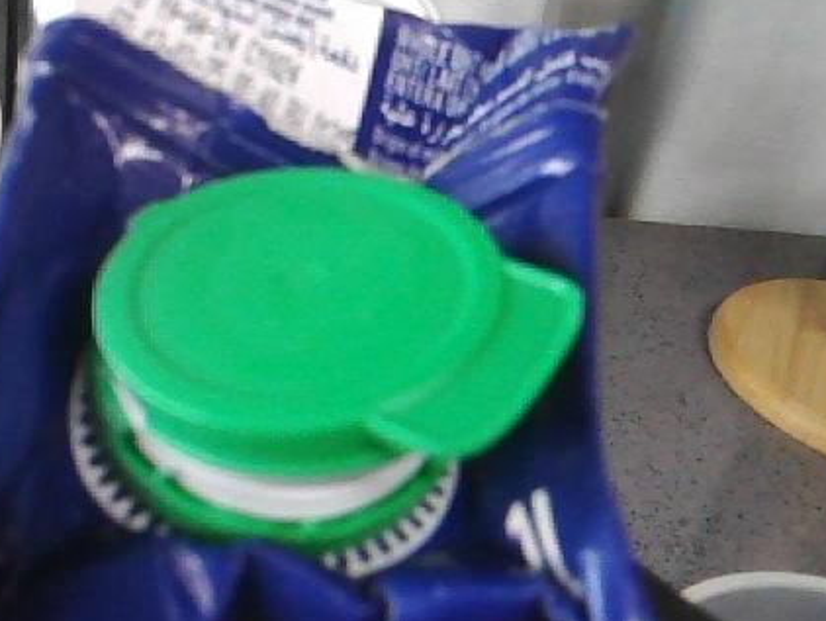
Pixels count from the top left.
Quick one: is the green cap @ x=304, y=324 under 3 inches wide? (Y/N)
Y

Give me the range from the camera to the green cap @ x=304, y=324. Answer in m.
0.066

